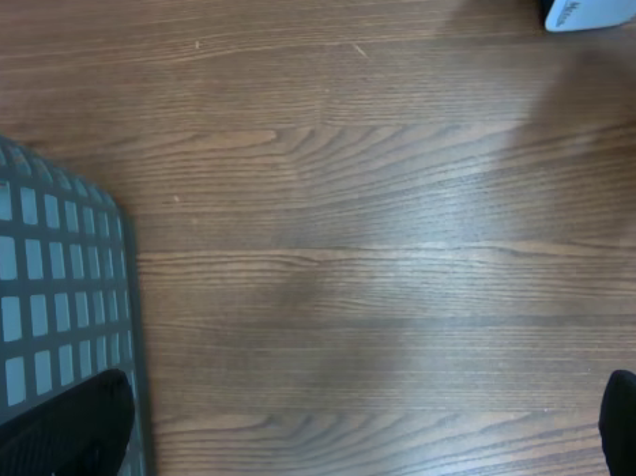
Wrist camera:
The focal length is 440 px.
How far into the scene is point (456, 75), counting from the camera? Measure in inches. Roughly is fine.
17 in
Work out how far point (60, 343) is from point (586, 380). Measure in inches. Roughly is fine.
17 in
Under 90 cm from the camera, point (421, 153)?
Yes
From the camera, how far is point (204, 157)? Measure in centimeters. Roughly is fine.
47 cm
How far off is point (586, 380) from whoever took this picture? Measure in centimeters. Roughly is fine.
40 cm
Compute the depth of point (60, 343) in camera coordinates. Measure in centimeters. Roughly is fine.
32 cm
